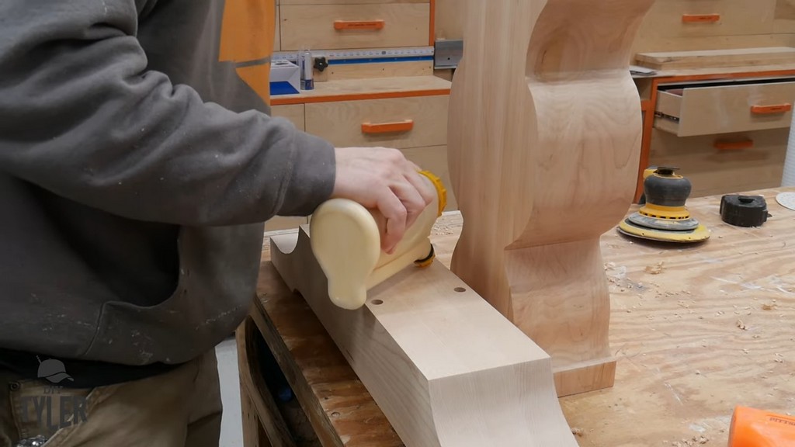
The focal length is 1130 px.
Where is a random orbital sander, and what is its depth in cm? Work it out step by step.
Pixel: (664, 210)
Edge pixels: (654, 167), (672, 241)
Apparent size = √((672 - 654)² + (241 - 167)²) = 76 px
True size ≈ 13.4 cm
Depth = focal length × true size / apparent size = 1130 × 13.4 / 76 = 199.2 cm
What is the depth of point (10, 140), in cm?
145.3
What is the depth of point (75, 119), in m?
1.45
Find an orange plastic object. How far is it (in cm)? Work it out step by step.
Pixel: (359, 25)
Edge pixels: (334, 25), (384, 25)
Apparent size = 384 - 334 = 50 px
True size ≈ 13.4 cm
Depth = focal length × true size / apparent size = 1130 × 13.4 / 50 = 302.8 cm
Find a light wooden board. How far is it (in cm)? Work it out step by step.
Pixel: (436, 358)
Edge pixels: (272, 251), (574, 444)
Apparent size = √((574 - 272)² + (444 - 251)²) = 358 px
True size ≈ 48.6 cm
Depth = focal length × true size / apparent size = 1130 × 48.6 / 358 = 153.4 cm
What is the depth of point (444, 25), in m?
3.18
